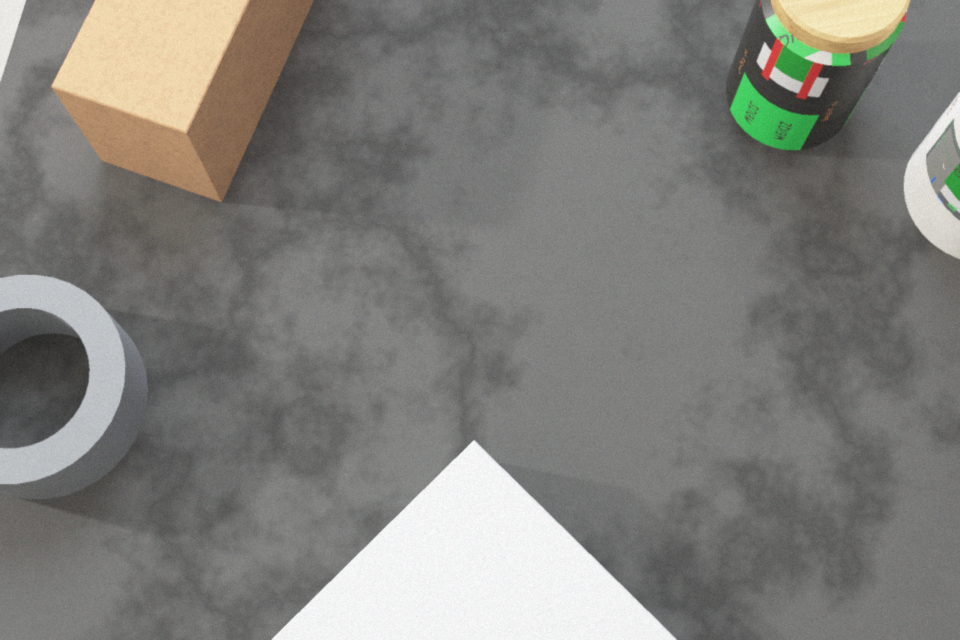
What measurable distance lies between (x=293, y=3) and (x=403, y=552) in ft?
1.079

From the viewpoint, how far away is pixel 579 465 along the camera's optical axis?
2.358 ft

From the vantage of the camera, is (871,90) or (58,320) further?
(871,90)

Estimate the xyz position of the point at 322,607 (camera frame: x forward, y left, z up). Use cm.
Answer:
(65.2, 7.8, -14.3)

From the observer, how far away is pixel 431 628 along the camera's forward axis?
2.128 feet

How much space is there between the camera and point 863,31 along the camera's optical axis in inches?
25.62

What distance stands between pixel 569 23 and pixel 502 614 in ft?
1.185

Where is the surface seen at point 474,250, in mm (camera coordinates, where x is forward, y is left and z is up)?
(756, 3, 40)

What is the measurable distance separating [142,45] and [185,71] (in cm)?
2.8

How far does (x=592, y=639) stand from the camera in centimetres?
64.7

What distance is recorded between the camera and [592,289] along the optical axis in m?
0.748

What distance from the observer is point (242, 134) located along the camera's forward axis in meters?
0.759

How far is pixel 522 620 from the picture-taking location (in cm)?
65.0

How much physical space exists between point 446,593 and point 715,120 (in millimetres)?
324

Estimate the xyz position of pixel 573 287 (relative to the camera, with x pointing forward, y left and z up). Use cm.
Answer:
(74.9, -5.3, 1.9)

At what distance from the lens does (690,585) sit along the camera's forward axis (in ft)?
2.296

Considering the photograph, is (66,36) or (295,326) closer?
(295,326)

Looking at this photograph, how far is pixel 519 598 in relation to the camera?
653 mm

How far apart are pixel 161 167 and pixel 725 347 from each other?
33.5cm

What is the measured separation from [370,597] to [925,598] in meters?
0.295
